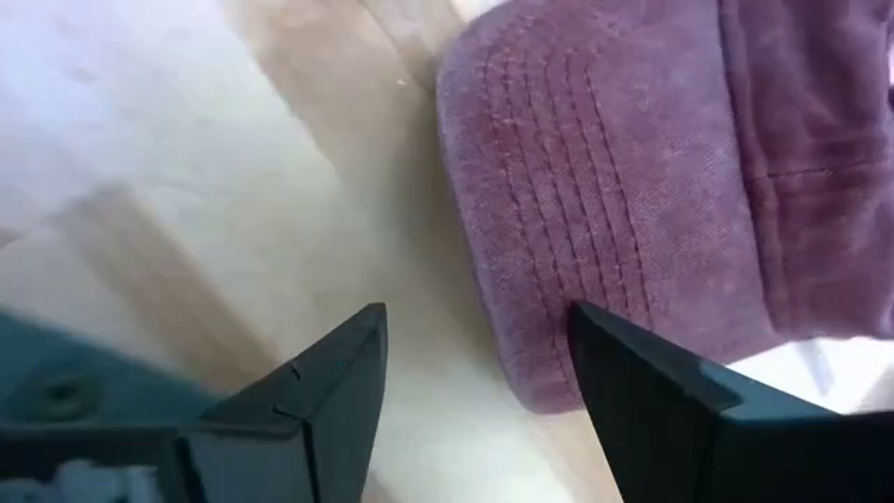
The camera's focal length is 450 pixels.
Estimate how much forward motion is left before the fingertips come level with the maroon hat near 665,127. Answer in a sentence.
Ignoring sideways offset, the maroon hat near 665,127 is ahead of the fingertips along the tool axis by 20 mm.
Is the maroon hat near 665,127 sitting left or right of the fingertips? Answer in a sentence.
Relative to my fingers, the maroon hat near 665,127 is on my right.
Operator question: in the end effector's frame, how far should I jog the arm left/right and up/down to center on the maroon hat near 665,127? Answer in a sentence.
The in-plane displacement from the gripper axis to the maroon hat near 665,127 amounts to 44 mm right and 45 mm up.
